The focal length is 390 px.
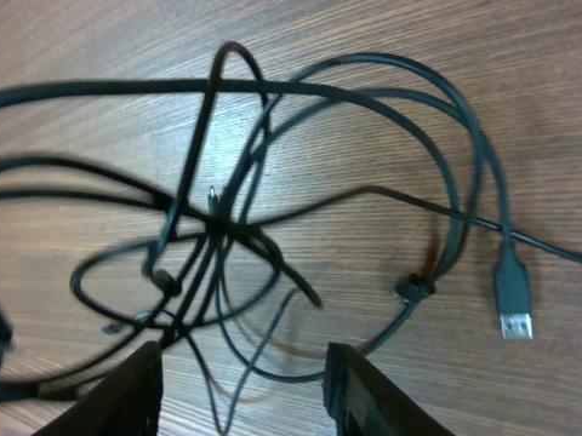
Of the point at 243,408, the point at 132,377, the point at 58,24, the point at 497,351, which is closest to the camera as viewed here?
the point at 132,377

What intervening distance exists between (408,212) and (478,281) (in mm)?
49

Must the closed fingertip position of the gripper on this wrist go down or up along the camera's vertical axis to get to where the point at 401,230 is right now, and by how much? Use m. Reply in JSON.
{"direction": "up", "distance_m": 0.028}

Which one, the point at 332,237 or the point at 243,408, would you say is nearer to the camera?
the point at 332,237

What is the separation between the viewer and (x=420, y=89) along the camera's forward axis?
0.708ft

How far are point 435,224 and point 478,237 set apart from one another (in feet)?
0.069

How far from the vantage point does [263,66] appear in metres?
0.255

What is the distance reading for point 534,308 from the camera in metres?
0.203

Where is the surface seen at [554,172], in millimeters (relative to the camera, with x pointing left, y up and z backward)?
(-121, 21, -194)

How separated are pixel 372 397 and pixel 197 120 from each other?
251mm

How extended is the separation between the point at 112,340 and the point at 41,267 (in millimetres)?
126

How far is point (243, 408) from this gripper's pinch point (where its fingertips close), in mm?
224

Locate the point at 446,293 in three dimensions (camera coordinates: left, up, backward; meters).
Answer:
(-0.083, -0.041, -0.220)

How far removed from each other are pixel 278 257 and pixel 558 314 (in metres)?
0.149

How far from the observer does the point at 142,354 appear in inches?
3.15

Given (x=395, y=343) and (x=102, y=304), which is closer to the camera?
(x=395, y=343)

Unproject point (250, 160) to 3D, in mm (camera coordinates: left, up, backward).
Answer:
(28, 39, -267)

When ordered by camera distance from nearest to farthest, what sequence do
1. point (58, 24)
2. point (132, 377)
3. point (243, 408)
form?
point (132, 377)
point (243, 408)
point (58, 24)

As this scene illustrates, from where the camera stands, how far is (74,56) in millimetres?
340

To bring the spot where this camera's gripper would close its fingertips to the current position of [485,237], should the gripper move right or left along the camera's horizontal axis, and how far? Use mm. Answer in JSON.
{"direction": "right", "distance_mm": 108}

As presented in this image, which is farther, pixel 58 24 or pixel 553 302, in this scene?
pixel 58 24

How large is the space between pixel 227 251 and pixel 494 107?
0.599 feet

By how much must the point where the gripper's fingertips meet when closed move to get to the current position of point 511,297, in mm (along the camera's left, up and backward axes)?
(-117, -4, -109)

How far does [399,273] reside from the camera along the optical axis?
22.9cm

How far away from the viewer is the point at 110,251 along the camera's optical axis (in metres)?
0.341

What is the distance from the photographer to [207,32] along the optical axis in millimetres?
272

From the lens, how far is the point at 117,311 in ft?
1.130
